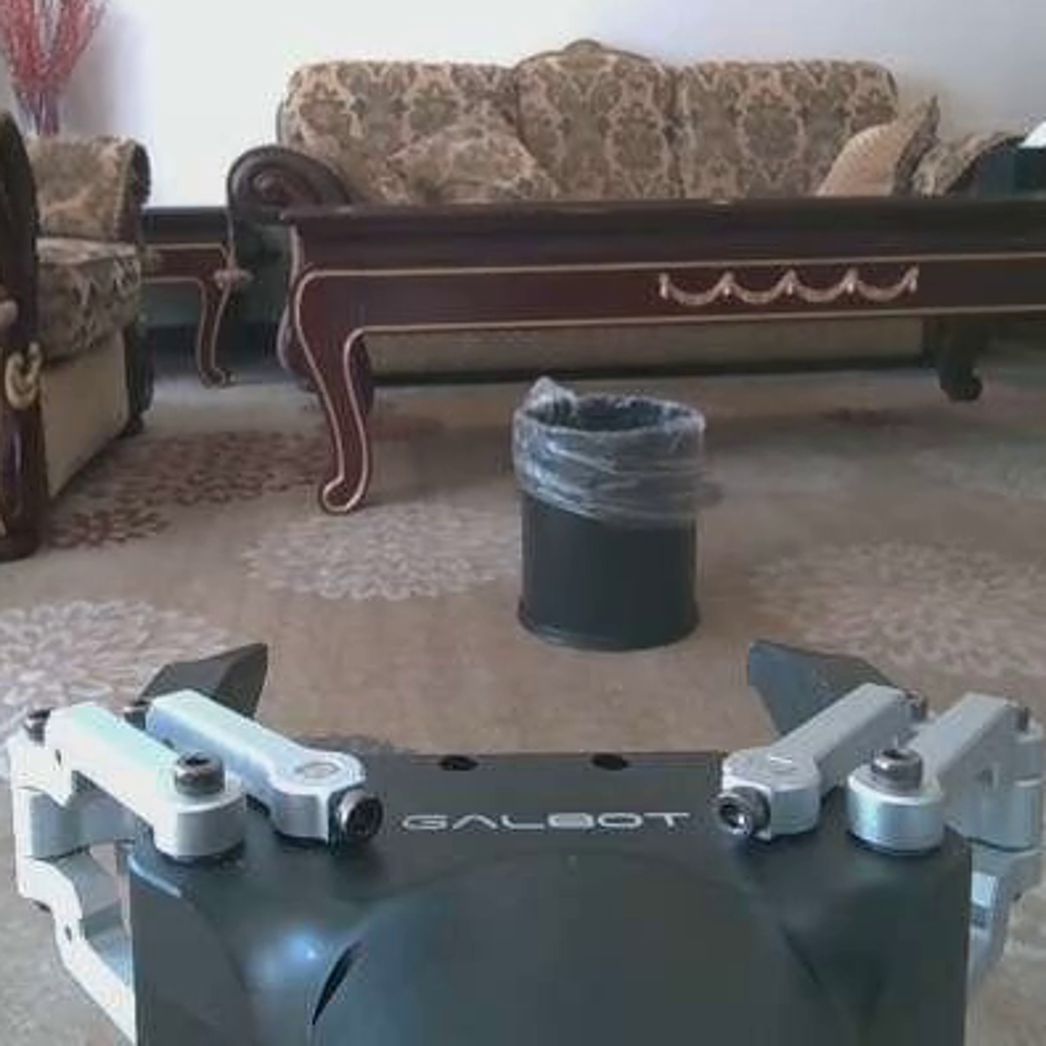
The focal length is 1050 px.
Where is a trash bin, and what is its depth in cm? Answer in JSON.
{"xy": [607, 470], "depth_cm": 117.1}
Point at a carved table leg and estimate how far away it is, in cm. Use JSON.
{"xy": [973, 345], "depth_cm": 253.5}
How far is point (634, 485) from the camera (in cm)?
117.4
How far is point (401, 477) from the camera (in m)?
1.988
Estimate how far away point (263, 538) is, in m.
1.648
